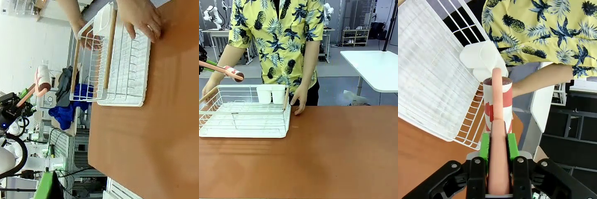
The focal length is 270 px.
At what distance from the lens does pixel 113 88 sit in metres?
1.107

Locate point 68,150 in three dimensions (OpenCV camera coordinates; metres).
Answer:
(-0.284, 0.456, 2.419)

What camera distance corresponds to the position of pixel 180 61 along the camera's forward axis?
2.232ft

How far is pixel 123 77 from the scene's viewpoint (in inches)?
40.17

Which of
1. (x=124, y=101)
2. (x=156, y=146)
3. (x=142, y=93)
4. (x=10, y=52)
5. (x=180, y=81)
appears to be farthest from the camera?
(x=10, y=52)

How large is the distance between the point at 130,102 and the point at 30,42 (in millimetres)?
4063

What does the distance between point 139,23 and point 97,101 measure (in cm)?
57.2

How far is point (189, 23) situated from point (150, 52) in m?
0.207

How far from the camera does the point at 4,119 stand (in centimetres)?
95.7

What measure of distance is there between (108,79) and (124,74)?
16.4 cm

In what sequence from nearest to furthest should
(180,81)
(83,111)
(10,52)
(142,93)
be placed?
(180,81) → (142,93) → (83,111) → (10,52)

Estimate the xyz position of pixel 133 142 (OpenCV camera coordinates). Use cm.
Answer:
(11.0, 14.4, 88.3)

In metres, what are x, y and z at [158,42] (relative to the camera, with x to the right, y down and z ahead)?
(0.177, -0.175, 0.802)

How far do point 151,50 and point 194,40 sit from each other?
0.221 metres

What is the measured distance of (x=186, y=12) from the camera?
67.5cm

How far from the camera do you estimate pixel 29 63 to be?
460.4 cm

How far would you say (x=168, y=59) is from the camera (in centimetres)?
73.8

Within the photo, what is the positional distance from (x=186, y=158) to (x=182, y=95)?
159 mm

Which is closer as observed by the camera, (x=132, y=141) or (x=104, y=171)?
(x=132, y=141)

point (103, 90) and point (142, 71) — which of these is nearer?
point (142, 71)

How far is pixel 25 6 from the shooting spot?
456.3cm

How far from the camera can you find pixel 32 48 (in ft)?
15.218
